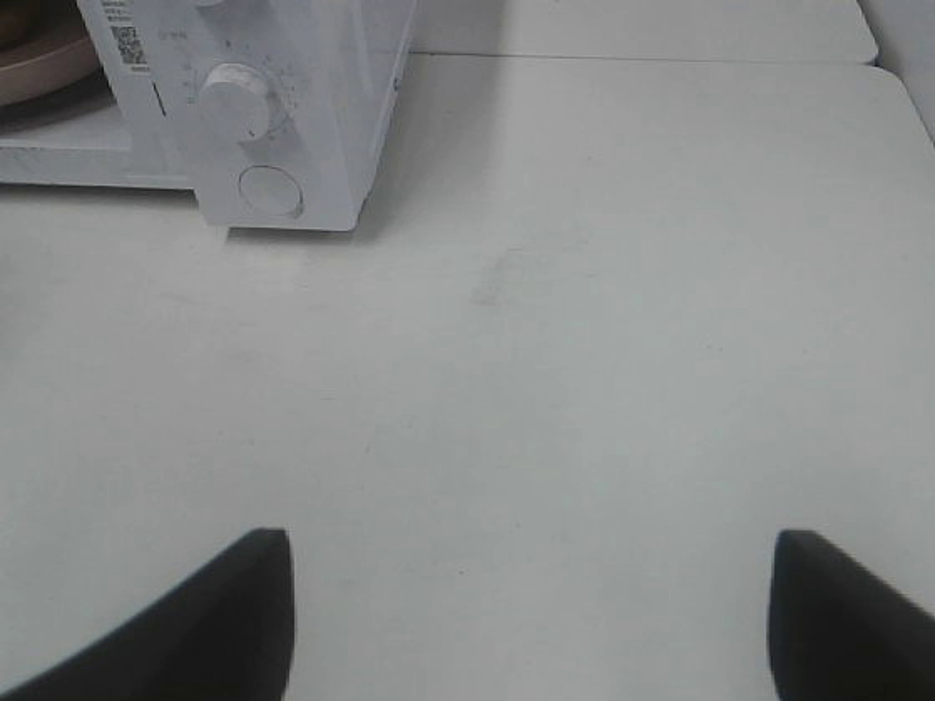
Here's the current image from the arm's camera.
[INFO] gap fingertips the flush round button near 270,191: 0.430 meters
